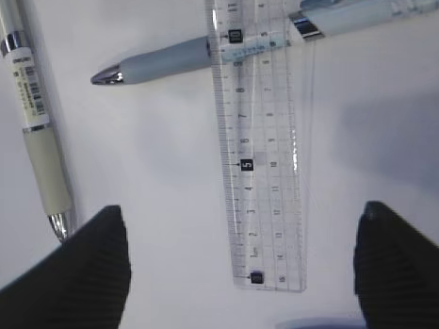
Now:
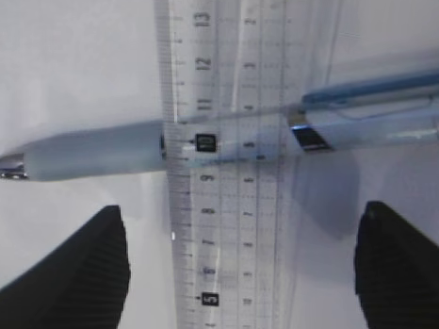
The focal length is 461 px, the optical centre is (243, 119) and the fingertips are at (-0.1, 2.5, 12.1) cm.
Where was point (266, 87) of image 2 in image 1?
out of view
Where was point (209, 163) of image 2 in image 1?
[238, 52]
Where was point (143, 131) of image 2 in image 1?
[196, 42]
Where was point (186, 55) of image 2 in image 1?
out of view
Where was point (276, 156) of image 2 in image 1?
[283, 40]
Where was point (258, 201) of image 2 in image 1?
[274, 78]
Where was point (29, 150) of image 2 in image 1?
[124, 62]
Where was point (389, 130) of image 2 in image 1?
[360, 14]
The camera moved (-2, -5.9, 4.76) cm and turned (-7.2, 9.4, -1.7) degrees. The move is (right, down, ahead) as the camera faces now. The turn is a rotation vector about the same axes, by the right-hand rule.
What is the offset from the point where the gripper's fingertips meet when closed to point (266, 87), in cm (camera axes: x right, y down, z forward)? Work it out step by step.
In image 1: out of view, so can't triangulate
Estimated depth ≈ 11.4 cm
Right of the camera = (x - centre x) · depth / focal length = (266 - 243) · 11.4 / 461 = 0.6 cm
Down from the camera = (y - centre y) · depth / focal length = (87 - 119) · 11.4 / 461 = -0.8 cm
From the fingertips = (right, down, depth) - fingertips = (0.6, -0.8, 11.4) - (-0.1, 2.5, 12.1) = (0.7, -3.3, -0.7) cm
If I closed now, would that point be between the fingertips? no
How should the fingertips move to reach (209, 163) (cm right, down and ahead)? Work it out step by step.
In image 1: (238, 52)
Lens distortion: small
Without the rotation = (238, 52) rotated by (7.2, -9.4, 1.7) degrees = (163, -11)
Disparity in y = -11 - 163 = -174 px
Pixels from centre = -11 - 119 = -130 px
Depth = (focal length · move down - pixels from centre · move ahead) / disparity = (461 · (-5.9) - (-130) · 4.76) / (-174) = (-2719.9 - (-618.8)) / (-174) = -2101.1 / (-174) = 12.1 cm
Right of the camera = (x - centre x) · depth / focal length = (209 - 243) · 12.1 / 461 = -0.9 cm
Down from the camera = (y - centre y) · depth / focal length = (163 - 119) · 12.1 / 461 = 1.2 cm
From the fingertips = (right, down, depth) - fingertips = (-0.9, 1.2, 12.1) - (-0.1, 2.5, 12.1) = (-0.8, -1.3, 0.0) cm
If I closed now, would that point be between the fingertips? maybe
